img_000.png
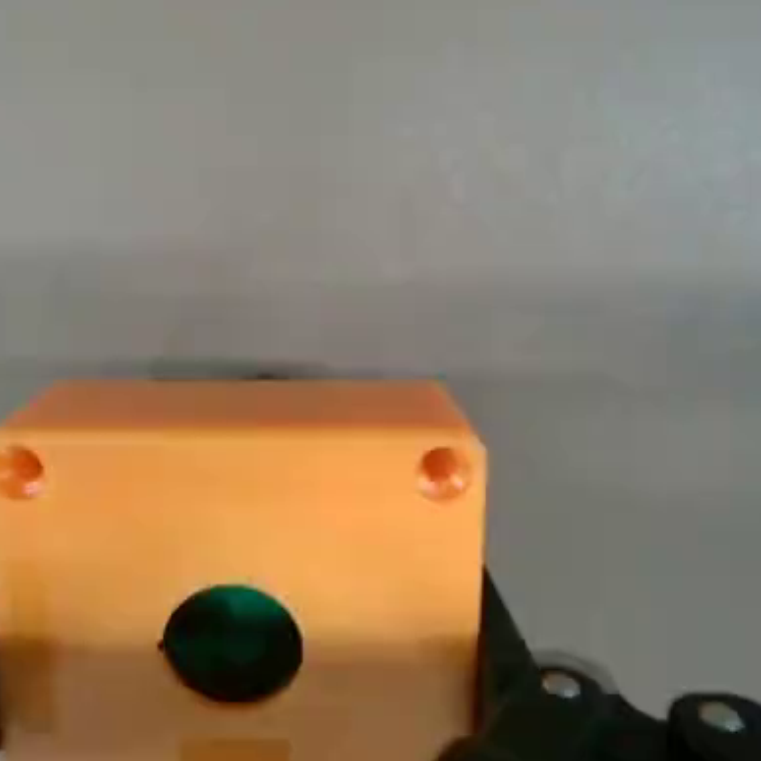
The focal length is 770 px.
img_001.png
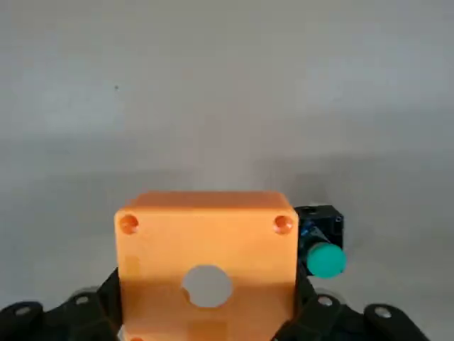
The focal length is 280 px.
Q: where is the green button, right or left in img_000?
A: left
